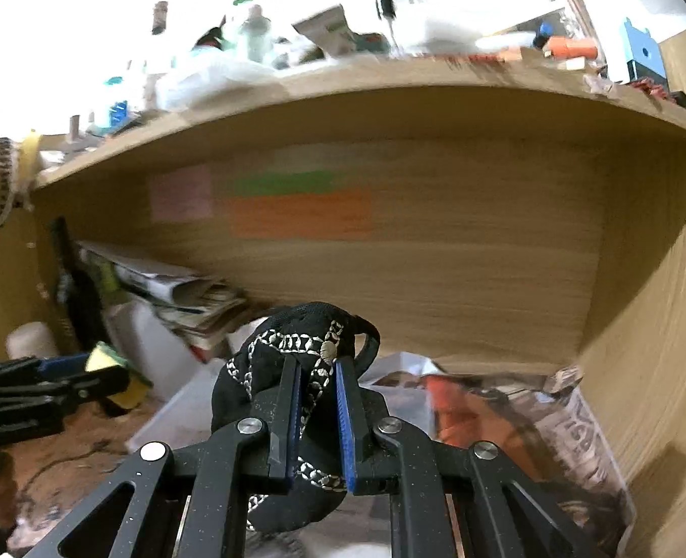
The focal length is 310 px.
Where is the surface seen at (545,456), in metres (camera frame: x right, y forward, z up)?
(0.236, 0.254, -0.194)

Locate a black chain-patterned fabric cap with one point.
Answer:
(271, 365)

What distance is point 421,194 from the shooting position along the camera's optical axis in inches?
14.12

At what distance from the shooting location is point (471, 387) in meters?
0.409

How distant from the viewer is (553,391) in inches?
13.59

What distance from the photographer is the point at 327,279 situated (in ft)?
1.398

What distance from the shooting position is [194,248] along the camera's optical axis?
472mm

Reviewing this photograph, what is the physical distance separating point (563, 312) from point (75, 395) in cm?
50.3

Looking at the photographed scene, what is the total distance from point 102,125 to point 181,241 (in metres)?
0.242

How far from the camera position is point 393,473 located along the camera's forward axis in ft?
0.211

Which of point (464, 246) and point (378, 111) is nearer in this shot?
point (378, 111)

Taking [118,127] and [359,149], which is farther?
[359,149]

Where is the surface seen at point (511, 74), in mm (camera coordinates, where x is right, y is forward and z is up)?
(92, 122, 108)

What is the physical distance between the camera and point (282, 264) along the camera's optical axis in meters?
0.438

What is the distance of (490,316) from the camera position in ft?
1.242

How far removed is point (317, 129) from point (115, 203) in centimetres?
44.0

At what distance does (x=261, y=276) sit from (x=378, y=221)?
7.57 inches

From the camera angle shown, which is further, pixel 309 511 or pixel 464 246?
pixel 464 246
